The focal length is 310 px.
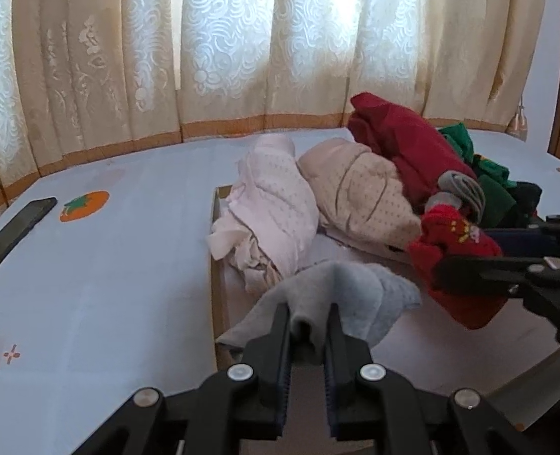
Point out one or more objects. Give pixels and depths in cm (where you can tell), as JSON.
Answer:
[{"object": "counter", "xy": [106, 275], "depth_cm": 23.7}, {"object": "pale pink dotted garment", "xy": [273, 205], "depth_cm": 21.5}, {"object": "grey garment", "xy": [356, 295], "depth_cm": 11.0}, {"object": "dark phone", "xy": [15, 232]}, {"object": "shallow drawer tray", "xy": [214, 275], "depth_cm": 20.1}]

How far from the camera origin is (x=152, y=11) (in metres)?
0.384

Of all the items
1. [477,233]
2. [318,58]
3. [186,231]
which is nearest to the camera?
[477,233]

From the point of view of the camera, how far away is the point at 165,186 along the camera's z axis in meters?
0.385

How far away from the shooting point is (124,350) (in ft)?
0.561

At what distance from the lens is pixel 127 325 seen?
7.43 inches

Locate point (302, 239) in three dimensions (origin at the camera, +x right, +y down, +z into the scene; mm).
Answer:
(15, 8, 210)

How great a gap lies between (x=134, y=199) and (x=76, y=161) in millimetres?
295

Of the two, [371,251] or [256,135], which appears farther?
[256,135]

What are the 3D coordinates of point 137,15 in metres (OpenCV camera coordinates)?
(-0.245, -0.349, 0.378)

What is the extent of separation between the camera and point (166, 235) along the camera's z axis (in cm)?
28.5

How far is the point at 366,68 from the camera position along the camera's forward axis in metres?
0.517

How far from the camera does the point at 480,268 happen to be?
113 mm

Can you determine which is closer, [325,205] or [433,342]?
[433,342]

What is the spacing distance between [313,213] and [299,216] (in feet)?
0.050

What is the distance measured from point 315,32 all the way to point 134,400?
573 mm

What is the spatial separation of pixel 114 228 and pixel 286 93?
38.9 cm

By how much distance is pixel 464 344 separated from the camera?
0.518ft
